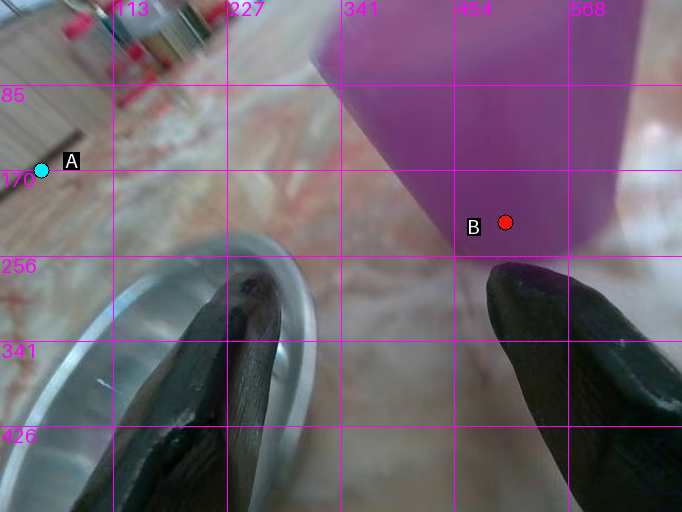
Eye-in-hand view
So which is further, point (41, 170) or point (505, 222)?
point (41, 170)
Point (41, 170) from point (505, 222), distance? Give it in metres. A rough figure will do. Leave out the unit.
0.94
